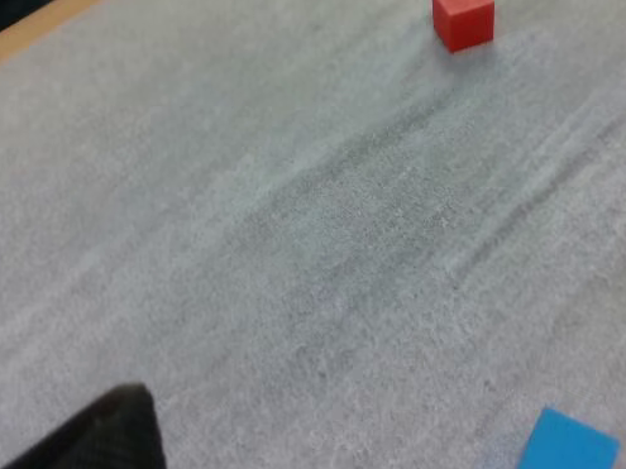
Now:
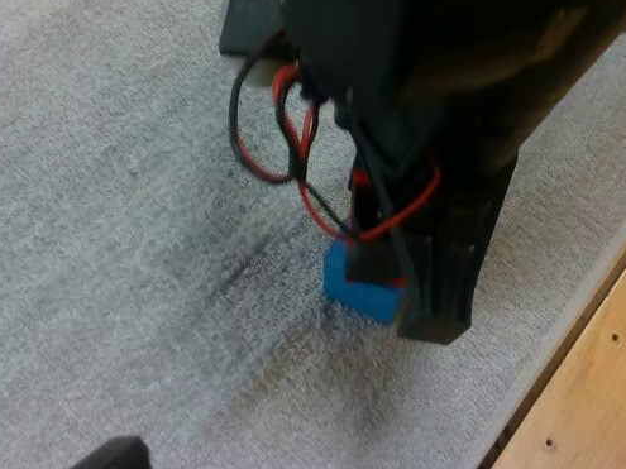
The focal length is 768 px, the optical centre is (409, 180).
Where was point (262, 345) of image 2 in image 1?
out of view
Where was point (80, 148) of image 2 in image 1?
[273, 350]
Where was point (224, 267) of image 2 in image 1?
out of view
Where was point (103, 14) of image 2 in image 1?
[288, 216]
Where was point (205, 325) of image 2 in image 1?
out of view
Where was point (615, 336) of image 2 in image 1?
out of view
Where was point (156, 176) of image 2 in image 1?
[342, 375]
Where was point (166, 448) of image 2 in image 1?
out of view
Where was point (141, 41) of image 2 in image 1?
[322, 239]
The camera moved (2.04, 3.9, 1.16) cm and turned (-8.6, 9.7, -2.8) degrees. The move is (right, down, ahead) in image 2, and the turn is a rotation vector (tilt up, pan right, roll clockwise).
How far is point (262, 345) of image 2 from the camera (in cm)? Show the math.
Same point in image 1: out of view, so can't triangulate
Estimated depth ≈ 34.8 cm
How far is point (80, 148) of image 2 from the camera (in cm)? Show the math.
Same point in image 1: (273, 350)
Lens distortion: small
With the camera's turn undone = (273, 350) rotated by (8.6, -9.7, 2.8) degrees = (132, 227)
Parallax in y = 227 − 148 = 79 px
Pixels from centre = 227 − 180 = 47 px
Depth = (focal length × move down − pixels from centre × move ahead) / parallax = (768 × 3.9 − 47 × 1.16) / 79 = (2995.2 − 54.52) / 79 = 2940.68 / 79 = 37.2 cm
